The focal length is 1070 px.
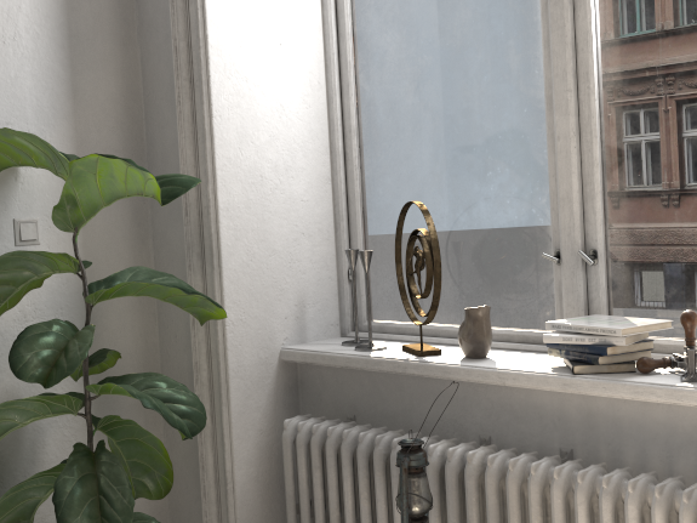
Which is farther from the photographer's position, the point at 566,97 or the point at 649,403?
the point at 566,97

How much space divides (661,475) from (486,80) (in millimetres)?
1181

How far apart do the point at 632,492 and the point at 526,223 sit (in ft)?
2.91

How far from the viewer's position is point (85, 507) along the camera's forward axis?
264 cm

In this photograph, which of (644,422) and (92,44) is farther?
(92,44)

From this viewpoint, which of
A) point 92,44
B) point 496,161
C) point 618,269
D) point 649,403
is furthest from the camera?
point 92,44

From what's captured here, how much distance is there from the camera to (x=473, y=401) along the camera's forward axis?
284 cm

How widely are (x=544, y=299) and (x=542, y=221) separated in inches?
8.3

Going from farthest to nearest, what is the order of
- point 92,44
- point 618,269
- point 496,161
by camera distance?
point 92,44 → point 496,161 → point 618,269

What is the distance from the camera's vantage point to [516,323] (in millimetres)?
3016

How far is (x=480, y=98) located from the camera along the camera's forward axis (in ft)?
9.98

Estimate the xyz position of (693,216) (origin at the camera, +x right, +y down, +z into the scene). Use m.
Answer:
(0.82, -0.11, 2.60)

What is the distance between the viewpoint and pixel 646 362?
8.11ft

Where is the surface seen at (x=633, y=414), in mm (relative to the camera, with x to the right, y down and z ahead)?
(651, 350, 2495)

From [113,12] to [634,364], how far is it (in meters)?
1.90

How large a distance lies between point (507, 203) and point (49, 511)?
161 cm

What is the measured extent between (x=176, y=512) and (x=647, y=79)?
6.38 ft

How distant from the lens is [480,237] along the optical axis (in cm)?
308

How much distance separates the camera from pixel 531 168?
116 inches

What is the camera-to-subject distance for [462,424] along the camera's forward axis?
2876 millimetres

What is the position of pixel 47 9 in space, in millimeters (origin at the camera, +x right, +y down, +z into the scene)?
(-894, -750, 3158)

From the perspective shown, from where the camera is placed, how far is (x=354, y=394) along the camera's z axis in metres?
3.17

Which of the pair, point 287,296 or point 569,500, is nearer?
point 569,500
